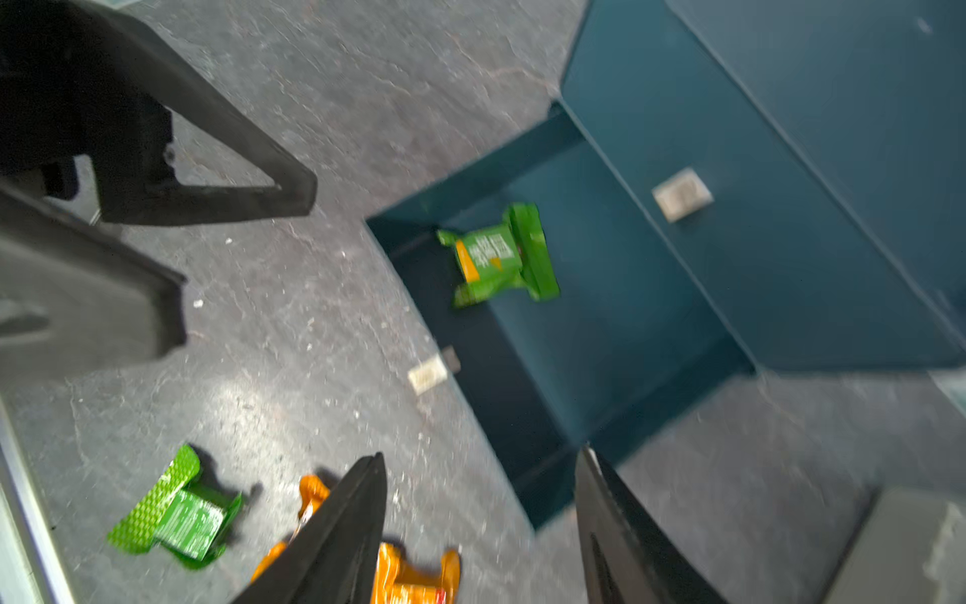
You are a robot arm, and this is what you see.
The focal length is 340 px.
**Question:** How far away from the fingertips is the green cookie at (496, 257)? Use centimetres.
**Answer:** 16.3

